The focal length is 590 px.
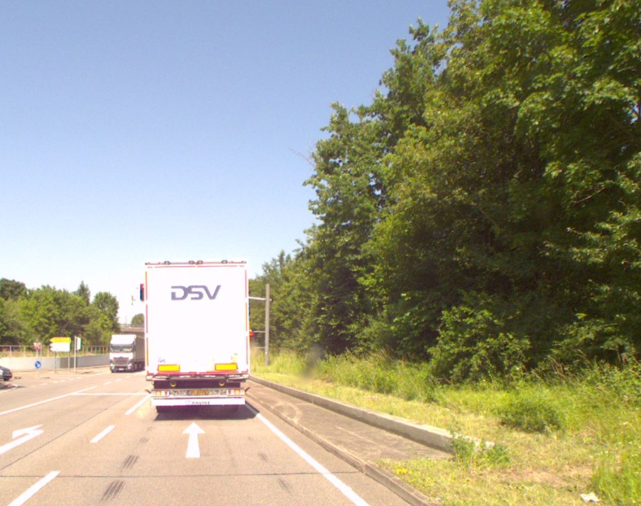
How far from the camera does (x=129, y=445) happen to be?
9.90 m

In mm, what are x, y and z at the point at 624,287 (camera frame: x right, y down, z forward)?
(5332, 761, 12366)

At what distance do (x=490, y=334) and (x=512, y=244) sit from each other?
93.3 inches

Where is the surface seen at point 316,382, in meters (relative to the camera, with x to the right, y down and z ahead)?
(-0.27, 5.42, 25.14)

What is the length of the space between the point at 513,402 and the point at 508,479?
14.2 feet

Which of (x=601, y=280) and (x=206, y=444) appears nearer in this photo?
(x=206, y=444)

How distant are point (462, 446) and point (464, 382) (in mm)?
7203

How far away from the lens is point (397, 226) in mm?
18175

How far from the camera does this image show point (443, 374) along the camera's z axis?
50.7 ft

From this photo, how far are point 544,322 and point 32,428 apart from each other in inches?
443

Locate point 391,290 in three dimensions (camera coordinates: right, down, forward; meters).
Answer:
(2.48, 1.52, 23.86)

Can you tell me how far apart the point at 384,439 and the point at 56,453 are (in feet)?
18.5

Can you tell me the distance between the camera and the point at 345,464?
8.39 m

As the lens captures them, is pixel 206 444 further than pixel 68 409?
No

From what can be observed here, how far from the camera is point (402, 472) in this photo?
7.18 metres

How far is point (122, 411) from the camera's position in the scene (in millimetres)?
16726

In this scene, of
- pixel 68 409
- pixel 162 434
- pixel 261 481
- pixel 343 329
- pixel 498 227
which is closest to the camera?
pixel 261 481

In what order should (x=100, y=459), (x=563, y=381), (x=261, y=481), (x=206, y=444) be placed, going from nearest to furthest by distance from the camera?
1. (x=261, y=481)
2. (x=100, y=459)
3. (x=206, y=444)
4. (x=563, y=381)

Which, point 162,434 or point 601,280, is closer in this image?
point 162,434

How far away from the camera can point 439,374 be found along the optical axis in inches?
600

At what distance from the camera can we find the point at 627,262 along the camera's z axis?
11785 mm

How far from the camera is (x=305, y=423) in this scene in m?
12.8

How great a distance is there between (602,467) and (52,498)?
602cm
